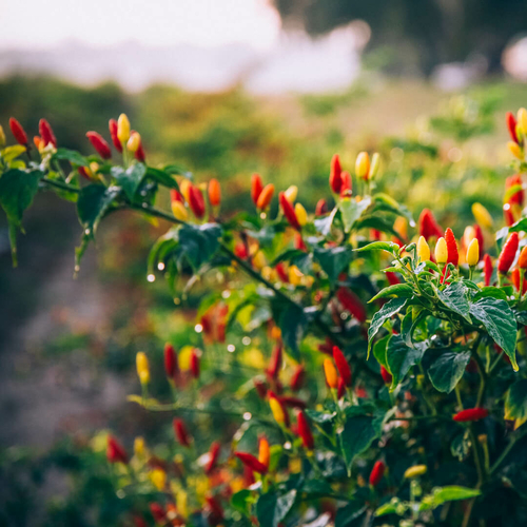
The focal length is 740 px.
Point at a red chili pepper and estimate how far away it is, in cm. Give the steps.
Position in the image: (508, 254)
Edges: (501, 273), (515, 232)
Size in pixels = √((515 − 501)² + (273 − 232)²) = 43 px
True size ≈ 3.2 cm
Depth = focal length × true size ÷ size in pixels = 740 × 3.2 ÷ 43 = 55.1 cm
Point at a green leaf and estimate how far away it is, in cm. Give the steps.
Position in the image: (498, 324)
Edges: (483, 298), (518, 369)
Size in pixels = √((518 − 483)² + (369 − 298)²) = 79 px
True size ≈ 4.9 cm
Depth = focal length × true size ÷ size in pixels = 740 × 4.9 ÷ 79 = 45.9 cm
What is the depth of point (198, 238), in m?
0.606
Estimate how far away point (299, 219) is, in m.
0.648
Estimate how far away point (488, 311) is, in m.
0.470
